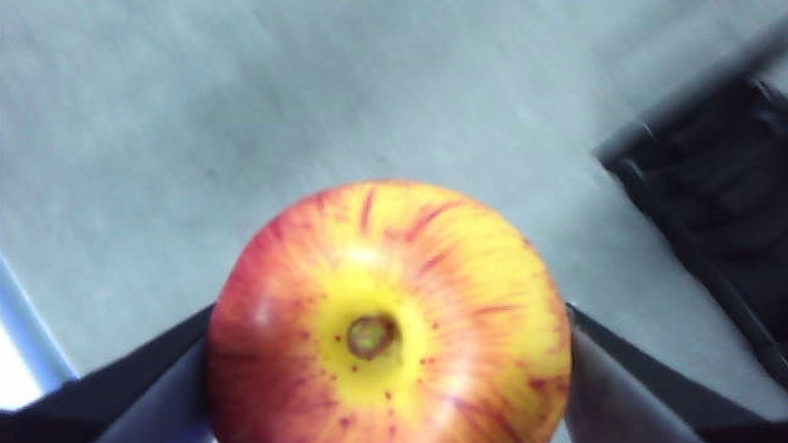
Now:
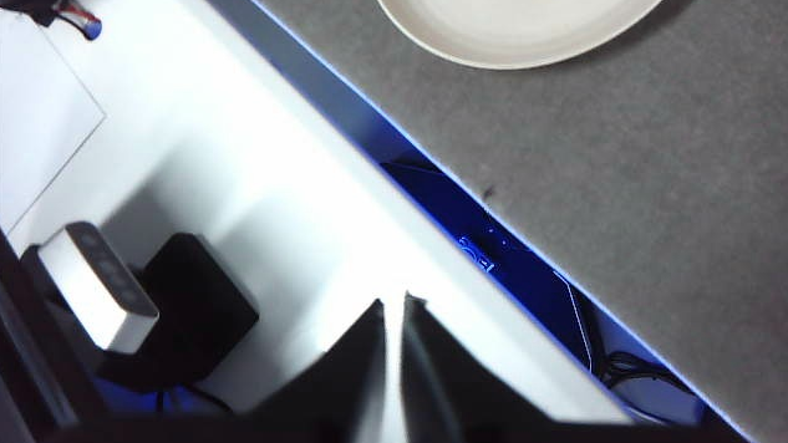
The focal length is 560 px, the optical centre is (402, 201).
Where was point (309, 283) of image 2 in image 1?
out of view
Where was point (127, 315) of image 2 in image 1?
out of view
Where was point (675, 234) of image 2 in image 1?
out of view
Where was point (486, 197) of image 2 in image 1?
out of view
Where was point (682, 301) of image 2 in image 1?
out of view
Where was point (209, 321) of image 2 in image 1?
out of view
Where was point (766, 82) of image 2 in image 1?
out of view
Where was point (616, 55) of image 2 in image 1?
out of view
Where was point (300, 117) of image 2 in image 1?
out of view
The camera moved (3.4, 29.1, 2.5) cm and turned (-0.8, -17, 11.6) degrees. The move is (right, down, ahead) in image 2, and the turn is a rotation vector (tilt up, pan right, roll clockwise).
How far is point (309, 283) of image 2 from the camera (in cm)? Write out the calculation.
Same point in image 1: out of view, so can't triangulate
Estimated depth ≈ 37.0 cm
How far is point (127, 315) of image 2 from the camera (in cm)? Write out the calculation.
Same point in image 1: out of view, so can't triangulate
Estimated depth ≈ 28.7 cm
